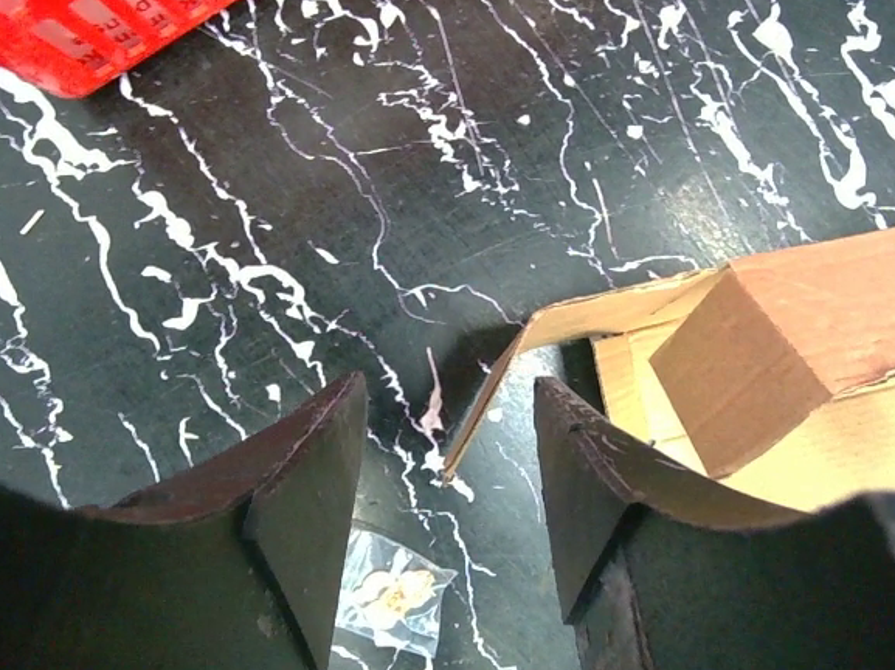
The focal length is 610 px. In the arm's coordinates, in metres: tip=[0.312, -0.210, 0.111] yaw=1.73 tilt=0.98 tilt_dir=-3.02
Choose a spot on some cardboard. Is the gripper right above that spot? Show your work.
Cardboard: at (785, 374)
Where the gripper would land: (432, 385)
Gap right in the picture ≈ 0.078 m
Gap up in the picture ≈ 0.005 m
Picture right, in the arm's axes = (cos(yaw), sin(yaw)) = (cos(1.73), sin(1.73)) = (-0.159, 0.987)
Picture up, in the arm's axes = (-sin(yaw), cos(yaw)) = (-0.987, -0.159)
Move = gap right × picture right + gap up × picture up = 0.078 × (-0.159, 0.987) + 0.005 × (-0.987, -0.159) = (-0.017, 0.076) m
Goal = tip + move = (0.312, -0.210) + (-0.017, 0.076) = (0.295, -0.134) m
Distance to move = √((-0.017)² + 0.076²) = 0.078 m
Lined up (within 0.02 m)? 0.078 ≥ 0.02, so no
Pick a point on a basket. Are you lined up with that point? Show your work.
Basket: at (65, 10)
Where the gripper would land: (432, 385)
Gap right in the picture ≈ -0.122 m
Gap up in the picture ≈ 0.118 m
Picture right, in the arm's axes = (cos(yaw), sin(yaw)) = (cos(1.73), sin(1.73)) = (-0.159, 0.987)
Picture up, in the arm's axes = (-sin(yaw), cos(yaw)) = (-0.987, -0.159)
Move = gap right × picture right + gap up × picture up = -0.122 × (-0.159, 0.987) + 0.118 × (-0.987, -0.159) = (-0.097, -0.139) m
Goal = tip + move = (0.312, -0.210) + (-0.097, -0.139) = (0.215, -0.349) m
Distance to move = √((-0.097)² + (-0.139)²) = 0.169 m
Lined up (within 0.02 m)? 0.169 ≥ 0.02, so no
